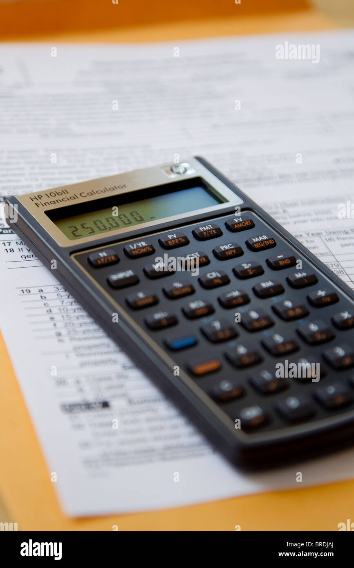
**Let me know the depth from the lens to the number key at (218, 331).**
approximately 27 cm

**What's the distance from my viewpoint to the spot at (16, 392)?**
approximately 28 cm

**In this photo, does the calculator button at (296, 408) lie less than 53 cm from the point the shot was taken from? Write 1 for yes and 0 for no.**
1

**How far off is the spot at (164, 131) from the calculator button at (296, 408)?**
approximately 19 cm

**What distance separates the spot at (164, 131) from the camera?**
approximately 41 cm

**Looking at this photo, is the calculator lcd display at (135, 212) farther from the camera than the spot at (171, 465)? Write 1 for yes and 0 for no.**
1

